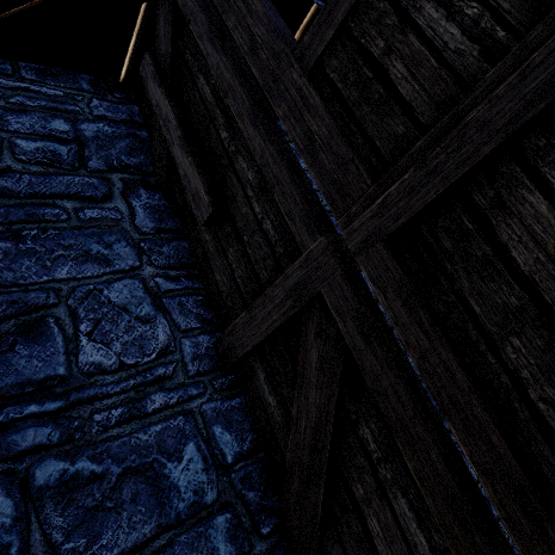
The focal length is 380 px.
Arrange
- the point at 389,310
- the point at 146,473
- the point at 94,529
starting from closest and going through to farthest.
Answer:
the point at 389,310
the point at 94,529
the point at 146,473

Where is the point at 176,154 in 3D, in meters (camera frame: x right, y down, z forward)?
(-0.75, -0.93, 2.82)

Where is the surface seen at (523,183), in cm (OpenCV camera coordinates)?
(84, -32, 124)

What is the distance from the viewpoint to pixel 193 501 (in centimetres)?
226

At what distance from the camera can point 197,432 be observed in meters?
2.45

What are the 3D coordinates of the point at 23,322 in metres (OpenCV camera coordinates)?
(-1.42, 0.24, 2.26)

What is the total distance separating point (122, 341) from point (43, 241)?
0.84 metres

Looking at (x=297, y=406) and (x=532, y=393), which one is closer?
(x=532, y=393)

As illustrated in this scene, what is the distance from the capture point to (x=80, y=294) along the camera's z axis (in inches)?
98.4

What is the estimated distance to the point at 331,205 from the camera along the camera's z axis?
1812 mm

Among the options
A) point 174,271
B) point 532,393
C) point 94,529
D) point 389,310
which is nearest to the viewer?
point 532,393

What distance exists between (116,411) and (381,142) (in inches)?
79.5

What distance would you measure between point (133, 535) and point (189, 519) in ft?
0.94

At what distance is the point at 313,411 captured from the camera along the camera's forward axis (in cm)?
208

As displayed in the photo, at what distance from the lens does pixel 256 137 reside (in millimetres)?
2177

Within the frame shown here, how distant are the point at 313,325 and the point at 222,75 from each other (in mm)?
1672

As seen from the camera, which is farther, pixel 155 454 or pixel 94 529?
pixel 155 454

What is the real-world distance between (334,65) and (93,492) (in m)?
2.41

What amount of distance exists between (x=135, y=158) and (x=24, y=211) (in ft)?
3.45

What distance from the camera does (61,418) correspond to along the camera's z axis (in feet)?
6.99

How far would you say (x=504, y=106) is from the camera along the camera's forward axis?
3.85 feet

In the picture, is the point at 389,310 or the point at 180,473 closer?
the point at 389,310

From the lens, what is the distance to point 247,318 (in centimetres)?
243
